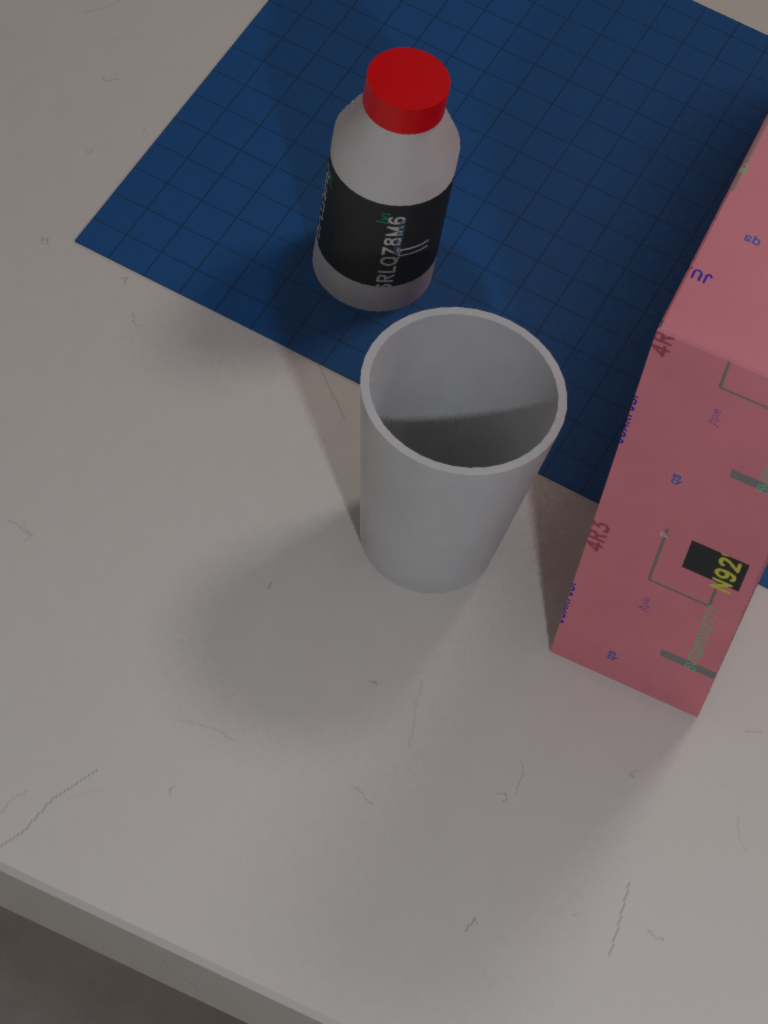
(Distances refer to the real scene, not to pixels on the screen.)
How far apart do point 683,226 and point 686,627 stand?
0.225m

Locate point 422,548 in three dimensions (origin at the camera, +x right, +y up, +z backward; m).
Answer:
(0.013, -0.013, -1.003)

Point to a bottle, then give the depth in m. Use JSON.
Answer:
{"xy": [388, 184], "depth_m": 1.041}

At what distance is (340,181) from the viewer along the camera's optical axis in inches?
41.50

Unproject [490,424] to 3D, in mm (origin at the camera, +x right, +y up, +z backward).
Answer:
(38, 31, -1024)

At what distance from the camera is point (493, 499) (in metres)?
0.973

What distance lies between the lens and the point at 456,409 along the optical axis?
3.366ft

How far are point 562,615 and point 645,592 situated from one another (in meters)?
0.041

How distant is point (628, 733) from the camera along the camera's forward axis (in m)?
1.009

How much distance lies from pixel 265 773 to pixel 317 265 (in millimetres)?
219

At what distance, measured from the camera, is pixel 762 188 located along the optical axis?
35.80 inches

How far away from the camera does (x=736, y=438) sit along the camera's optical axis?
0.894 m

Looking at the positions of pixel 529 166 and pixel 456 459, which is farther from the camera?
pixel 529 166

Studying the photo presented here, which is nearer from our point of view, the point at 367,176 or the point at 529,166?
the point at 367,176

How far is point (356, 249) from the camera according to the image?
1.073 m

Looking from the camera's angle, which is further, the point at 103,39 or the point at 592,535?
the point at 103,39

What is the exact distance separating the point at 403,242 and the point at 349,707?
7.12 inches

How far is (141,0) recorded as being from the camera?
117.7 centimetres
